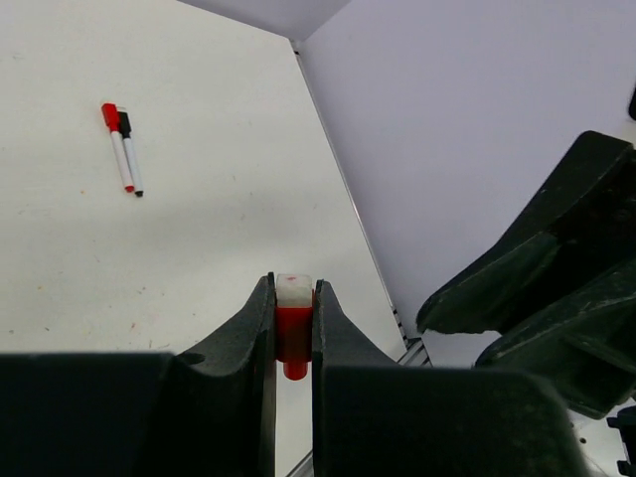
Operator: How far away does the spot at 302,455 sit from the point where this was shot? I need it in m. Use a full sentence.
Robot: The distance from the camera to the spot at 302,455 is 0.523 metres.
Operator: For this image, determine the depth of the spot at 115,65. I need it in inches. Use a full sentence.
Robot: Relative to the camera, the spot at 115,65 sits at a depth of 19.1 inches.
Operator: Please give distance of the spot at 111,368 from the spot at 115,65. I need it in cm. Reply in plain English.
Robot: Straight-line distance, the spot at 111,368 to the spot at 115,65: 55.9 centimetres.
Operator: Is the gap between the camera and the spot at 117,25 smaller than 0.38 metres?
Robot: no
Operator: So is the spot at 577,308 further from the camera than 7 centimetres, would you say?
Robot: yes
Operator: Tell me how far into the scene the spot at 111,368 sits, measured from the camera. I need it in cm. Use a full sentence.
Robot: Looking through the camera, the spot at 111,368 is about 3.3 centimetres away.
